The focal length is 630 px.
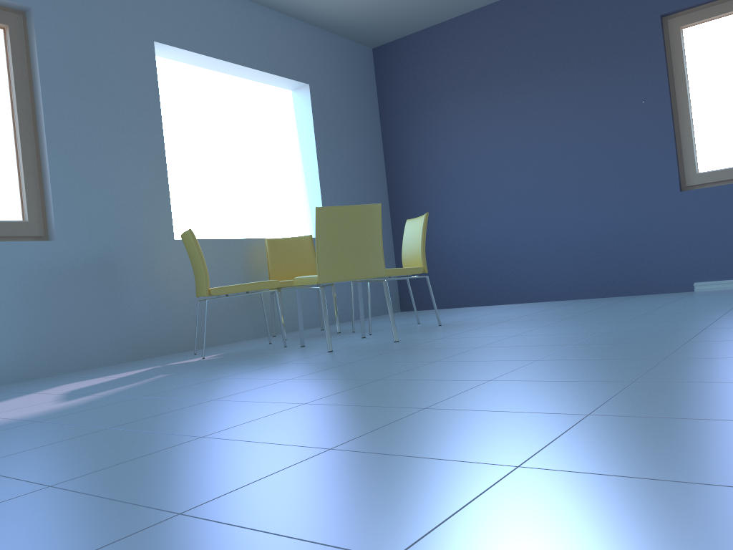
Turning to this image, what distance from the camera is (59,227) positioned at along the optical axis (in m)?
3.42

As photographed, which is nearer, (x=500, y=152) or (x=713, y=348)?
(x=713, y=348)

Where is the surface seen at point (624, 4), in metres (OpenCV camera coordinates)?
(1.89, -1.98, 4.65)

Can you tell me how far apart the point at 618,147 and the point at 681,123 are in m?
0.44

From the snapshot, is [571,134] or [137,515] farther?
[571,134]

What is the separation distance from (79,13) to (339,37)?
2496 mm

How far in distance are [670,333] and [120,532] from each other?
6.96 ft

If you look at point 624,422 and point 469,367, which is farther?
point 469,367

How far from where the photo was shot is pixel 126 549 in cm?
83

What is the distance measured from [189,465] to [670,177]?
4.28 meters

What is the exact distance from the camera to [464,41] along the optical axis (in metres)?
5.43

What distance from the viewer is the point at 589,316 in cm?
346

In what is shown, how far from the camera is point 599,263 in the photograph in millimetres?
4858

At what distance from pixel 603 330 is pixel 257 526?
7.19ft

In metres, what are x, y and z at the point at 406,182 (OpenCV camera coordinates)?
(0.37, -0.86, 5.86)

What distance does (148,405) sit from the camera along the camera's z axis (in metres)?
2.01

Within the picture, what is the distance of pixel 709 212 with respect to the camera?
14.4 feet

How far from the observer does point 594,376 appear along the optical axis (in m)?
1.69

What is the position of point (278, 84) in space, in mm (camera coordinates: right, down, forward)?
(-715, -1537, 5133)

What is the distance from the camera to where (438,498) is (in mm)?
897

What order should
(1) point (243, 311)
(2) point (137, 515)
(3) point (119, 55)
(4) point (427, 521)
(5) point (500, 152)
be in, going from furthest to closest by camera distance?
(5) point (500, 152)
(1) point (243, 311)
(3) point (119, 55)
(2) point (137, 515)
(4) point (427, 521)

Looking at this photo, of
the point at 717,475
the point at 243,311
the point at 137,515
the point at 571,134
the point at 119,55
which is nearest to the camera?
the point at 717,475

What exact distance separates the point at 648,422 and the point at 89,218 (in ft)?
10.6
